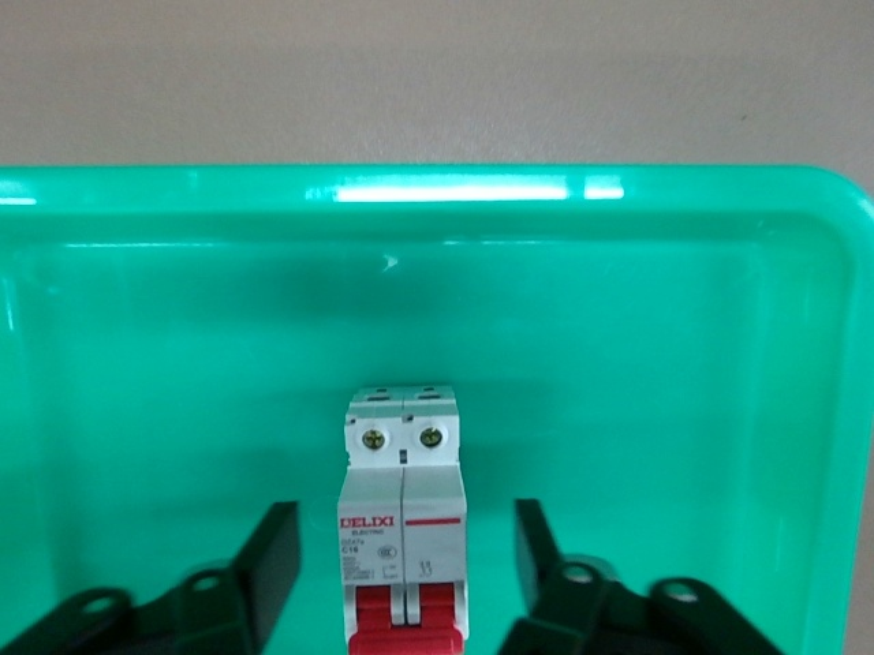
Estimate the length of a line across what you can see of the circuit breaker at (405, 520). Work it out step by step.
True size ~ 3.5 cm
Edge pixels: (339, 521), (466, 520)
Size in pixels = sqrt((466 - 339)**2 + (521 - 520)**2) = 127 px
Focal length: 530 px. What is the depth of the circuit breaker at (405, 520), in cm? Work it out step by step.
Distance from the camera = focal length * true size / size in pixels = 530 * 3.5 / 127 = 14.6 cm
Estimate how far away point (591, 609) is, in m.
0.10
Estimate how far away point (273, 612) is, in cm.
13.5
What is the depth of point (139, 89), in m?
0.18
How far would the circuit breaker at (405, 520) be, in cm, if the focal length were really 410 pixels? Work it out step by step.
Distance from the camera = focal length * true size / size in pixels = 410 * 3.5 / 127 = 11.3 cm
